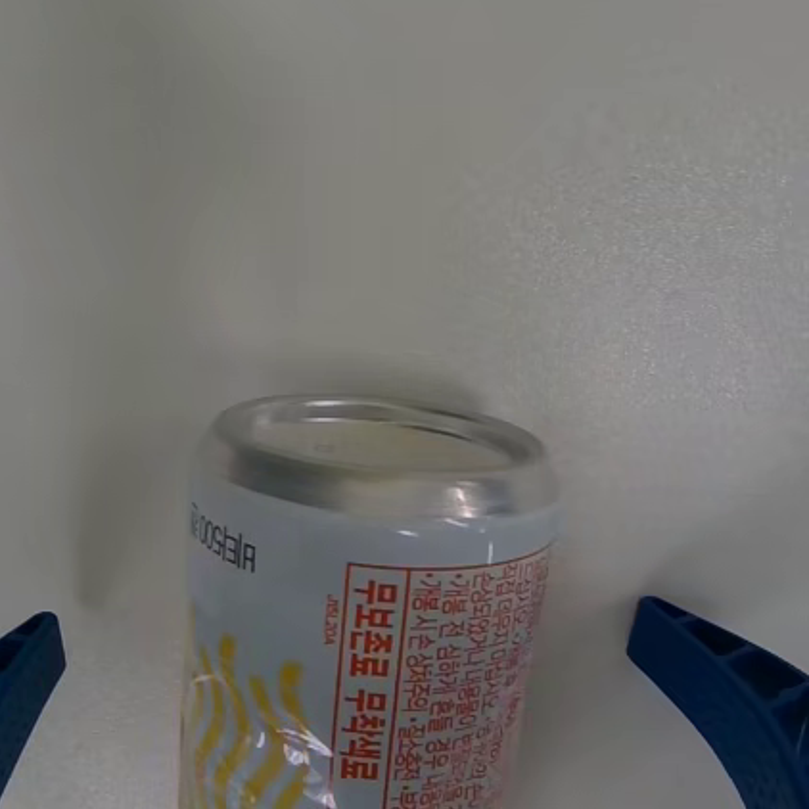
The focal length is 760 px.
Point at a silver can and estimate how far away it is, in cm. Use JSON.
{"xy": [369, 679], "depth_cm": 8.8}
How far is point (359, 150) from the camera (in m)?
0.12
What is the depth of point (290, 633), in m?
0.09
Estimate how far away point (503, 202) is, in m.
0.12
